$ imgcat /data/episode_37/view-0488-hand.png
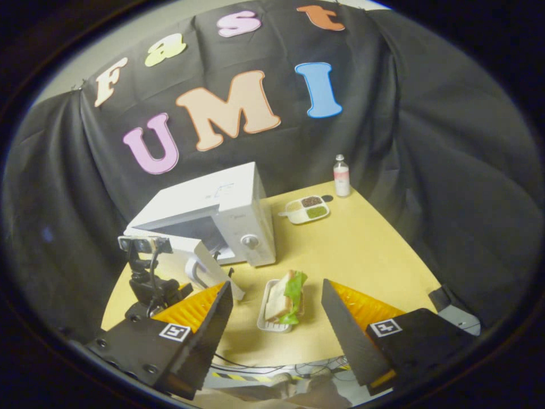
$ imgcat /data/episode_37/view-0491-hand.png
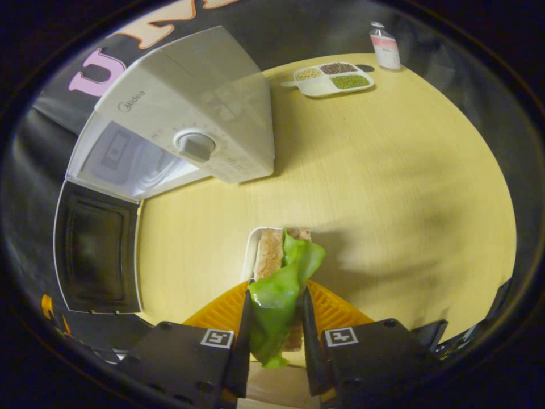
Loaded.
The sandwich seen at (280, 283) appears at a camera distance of 10.5 cm.
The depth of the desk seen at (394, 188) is 19.6 cm.
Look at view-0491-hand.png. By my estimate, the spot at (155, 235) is 35.6 cm from the camera.
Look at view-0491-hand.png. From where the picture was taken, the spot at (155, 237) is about 35.4 cm away.
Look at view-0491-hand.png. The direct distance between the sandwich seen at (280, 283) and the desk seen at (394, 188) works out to 19.3 cm.
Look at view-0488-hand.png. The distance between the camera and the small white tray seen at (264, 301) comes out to 37.2 cm.
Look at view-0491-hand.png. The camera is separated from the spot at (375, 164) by 21.5 cm.
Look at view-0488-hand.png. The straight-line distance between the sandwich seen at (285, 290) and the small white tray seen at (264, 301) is 10.8 cm.
